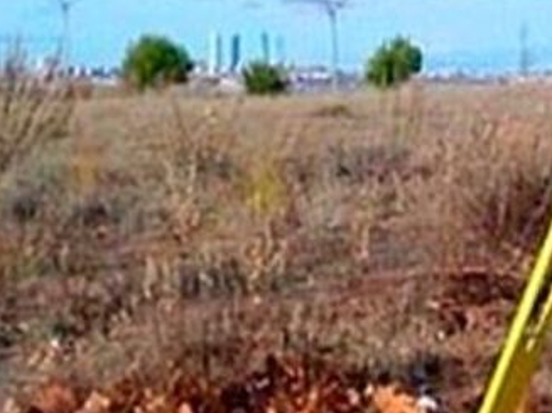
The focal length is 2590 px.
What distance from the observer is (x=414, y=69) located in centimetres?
4539

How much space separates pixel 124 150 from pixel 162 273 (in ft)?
27.2

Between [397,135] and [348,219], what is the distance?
572 cm

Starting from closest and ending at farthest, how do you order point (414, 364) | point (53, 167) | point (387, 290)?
point (414, 364) → point (387, 290) → point (53, 167)

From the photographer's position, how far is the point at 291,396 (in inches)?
393

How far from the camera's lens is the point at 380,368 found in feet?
34.8

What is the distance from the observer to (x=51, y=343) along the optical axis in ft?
38.1

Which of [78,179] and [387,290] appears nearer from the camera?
[387,290]

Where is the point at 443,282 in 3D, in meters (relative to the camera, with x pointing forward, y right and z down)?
(12.81, 0.83, 0.38)

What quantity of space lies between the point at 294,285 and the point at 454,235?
3.82 ft

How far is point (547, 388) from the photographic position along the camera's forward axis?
10.2 m

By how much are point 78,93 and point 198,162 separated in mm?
2937

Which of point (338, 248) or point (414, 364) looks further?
point (338, 248)

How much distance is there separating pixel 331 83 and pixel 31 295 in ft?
90.6

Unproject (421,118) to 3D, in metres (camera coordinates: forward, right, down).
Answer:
(21.73, 1.22, -0.74)

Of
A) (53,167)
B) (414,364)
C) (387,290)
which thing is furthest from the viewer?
(53,167)

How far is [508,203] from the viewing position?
13.5m

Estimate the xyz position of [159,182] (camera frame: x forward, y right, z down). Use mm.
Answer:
(17352, -774, -158)

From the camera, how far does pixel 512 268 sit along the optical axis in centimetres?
1313

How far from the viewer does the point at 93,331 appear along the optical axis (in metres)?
11.9

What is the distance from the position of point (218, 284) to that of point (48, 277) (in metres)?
1.66

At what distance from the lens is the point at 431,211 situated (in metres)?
14.4
